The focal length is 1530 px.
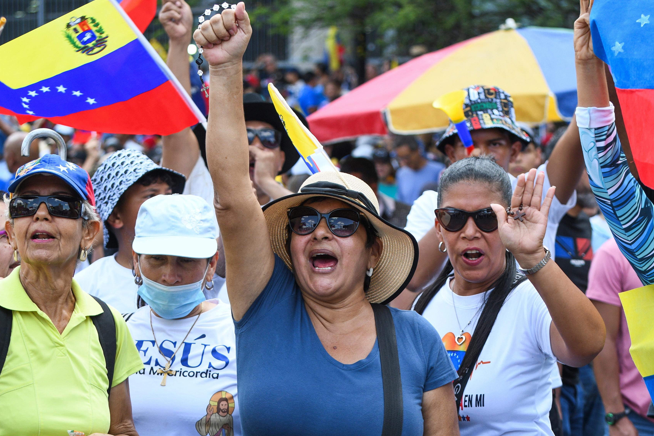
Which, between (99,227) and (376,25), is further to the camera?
(376,25)

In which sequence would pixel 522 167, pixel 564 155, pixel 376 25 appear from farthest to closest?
pixel 376 25, pixel 522 167, pixel 564 155

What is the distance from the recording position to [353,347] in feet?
16.2

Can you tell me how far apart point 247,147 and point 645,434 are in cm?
474

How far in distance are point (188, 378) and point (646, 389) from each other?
384 cm

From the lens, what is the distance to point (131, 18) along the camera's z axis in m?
9.21

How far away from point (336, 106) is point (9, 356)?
11756 mm

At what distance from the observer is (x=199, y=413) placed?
5861 millimetres

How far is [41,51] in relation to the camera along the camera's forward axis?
837 centimetres

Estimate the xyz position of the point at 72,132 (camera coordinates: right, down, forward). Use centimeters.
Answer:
(-514, -172, 3079)

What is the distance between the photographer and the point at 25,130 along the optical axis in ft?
80.3

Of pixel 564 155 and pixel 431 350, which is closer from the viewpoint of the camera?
pixel 431 350

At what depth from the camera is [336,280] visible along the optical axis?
5008mm

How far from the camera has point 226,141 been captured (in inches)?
183

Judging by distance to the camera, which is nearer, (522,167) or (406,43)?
(522,167)

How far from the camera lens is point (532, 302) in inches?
230

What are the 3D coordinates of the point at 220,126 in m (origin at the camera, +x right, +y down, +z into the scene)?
(-0.32, -0.28, 4.66)

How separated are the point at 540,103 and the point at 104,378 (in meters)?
9.11

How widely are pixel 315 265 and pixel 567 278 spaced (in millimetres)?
850

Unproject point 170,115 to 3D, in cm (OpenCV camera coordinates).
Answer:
(-87, -57, 853)

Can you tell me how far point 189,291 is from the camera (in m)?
6.29

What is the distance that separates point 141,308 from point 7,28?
52483 millimetres

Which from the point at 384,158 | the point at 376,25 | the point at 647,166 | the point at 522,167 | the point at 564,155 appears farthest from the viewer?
the point at 376,25
